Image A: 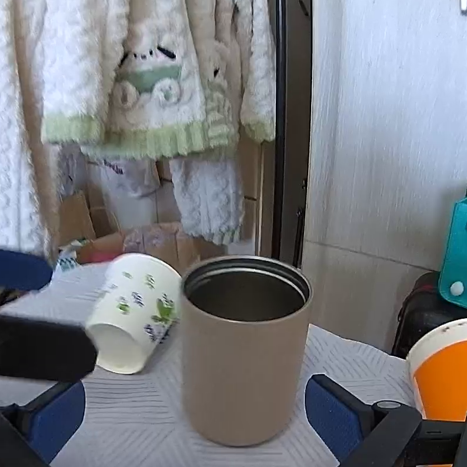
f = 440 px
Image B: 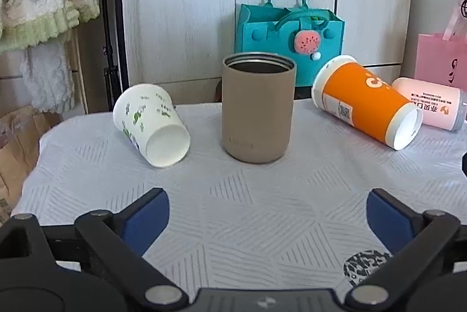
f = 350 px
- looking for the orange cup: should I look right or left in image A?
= right
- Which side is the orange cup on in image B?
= right
